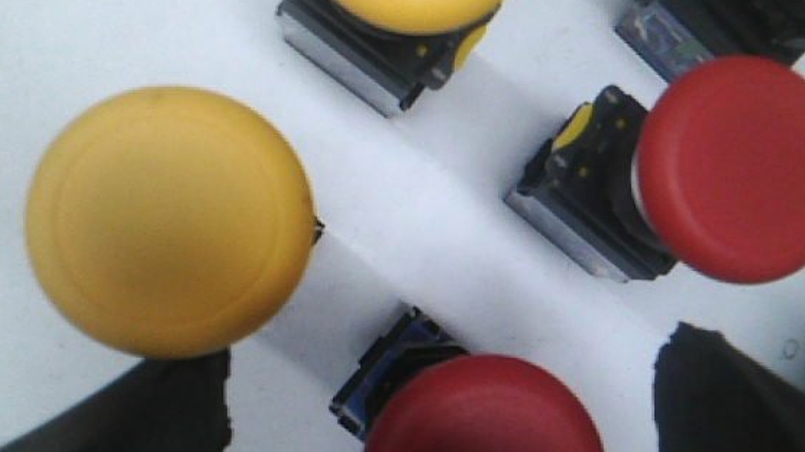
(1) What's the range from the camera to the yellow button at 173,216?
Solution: 9.8 centimeters
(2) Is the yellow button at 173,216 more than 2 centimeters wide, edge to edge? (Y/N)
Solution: Y
